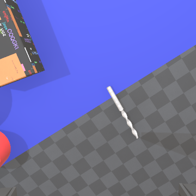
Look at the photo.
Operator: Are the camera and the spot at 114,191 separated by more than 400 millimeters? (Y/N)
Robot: N
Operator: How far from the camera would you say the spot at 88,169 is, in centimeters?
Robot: 23.1
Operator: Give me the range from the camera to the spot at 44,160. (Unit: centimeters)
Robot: 22.8
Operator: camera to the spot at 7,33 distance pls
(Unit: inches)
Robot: 6.5
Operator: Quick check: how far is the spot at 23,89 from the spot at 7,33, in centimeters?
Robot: 6.3
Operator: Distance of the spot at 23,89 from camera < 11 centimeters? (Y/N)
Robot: N
